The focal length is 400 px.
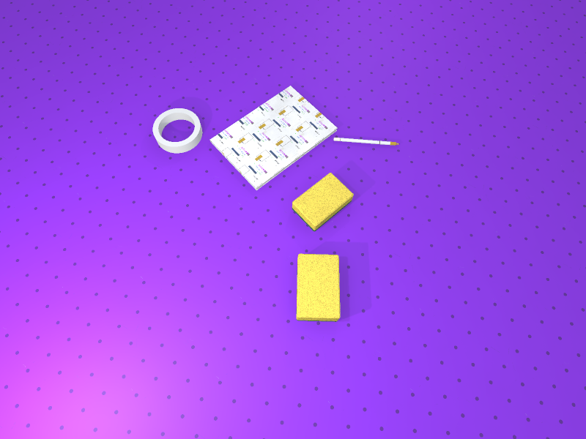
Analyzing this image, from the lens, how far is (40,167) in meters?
0.824

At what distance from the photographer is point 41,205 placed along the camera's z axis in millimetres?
790

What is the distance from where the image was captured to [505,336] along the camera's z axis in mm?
708

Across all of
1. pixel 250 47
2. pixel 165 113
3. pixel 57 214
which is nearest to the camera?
pixel 57 214

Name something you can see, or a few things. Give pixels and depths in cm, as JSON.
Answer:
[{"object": "book", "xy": [273, 137], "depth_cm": 85.7}, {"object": "pen", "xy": [365, 141], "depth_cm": 86.1}, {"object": "sponge", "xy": [318, 287], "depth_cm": 69.9}]

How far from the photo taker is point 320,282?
0.703 meters

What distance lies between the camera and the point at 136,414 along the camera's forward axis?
2.117 feet

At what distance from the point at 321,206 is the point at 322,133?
0.611 feet

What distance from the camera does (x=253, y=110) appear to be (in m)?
0.884

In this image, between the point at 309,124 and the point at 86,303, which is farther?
the point at 309,124

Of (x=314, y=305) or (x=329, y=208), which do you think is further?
(x=329, y=208)

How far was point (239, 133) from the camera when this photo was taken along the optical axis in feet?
2.817

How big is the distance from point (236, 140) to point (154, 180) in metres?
0.188

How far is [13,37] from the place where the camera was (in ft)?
3.175

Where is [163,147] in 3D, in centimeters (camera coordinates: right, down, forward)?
(-27.1, -15.1, 83.9)

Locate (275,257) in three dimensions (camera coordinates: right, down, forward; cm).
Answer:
(-3.3, 7.1, 75.8)

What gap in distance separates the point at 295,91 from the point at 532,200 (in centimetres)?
55.4

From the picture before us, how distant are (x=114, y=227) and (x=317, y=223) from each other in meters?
0.392
